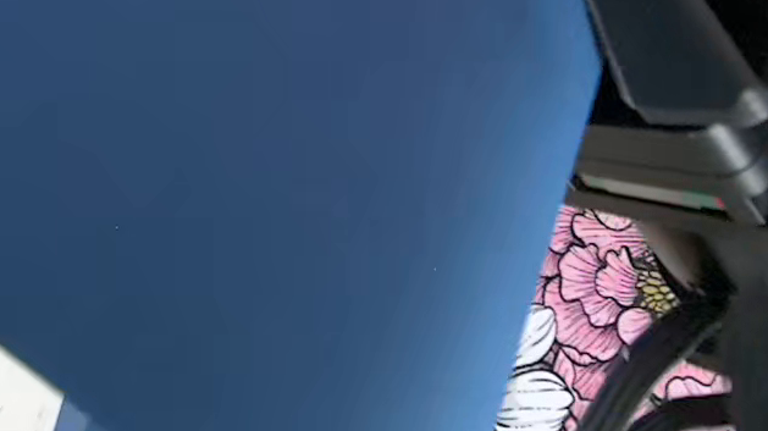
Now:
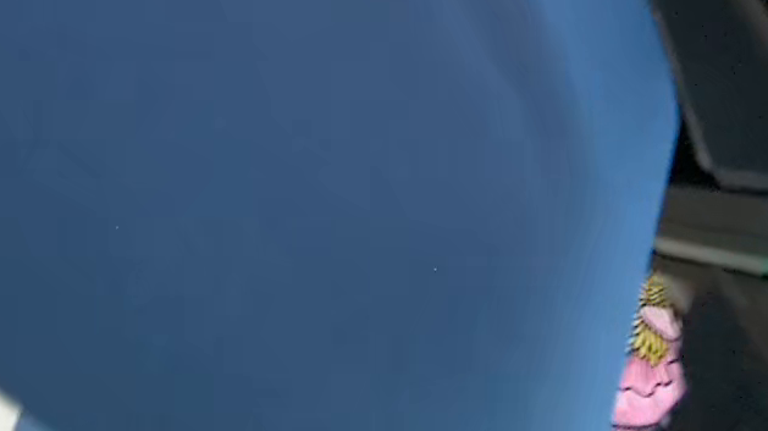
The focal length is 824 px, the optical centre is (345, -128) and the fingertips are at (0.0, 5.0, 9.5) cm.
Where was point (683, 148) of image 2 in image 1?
[606, 87]
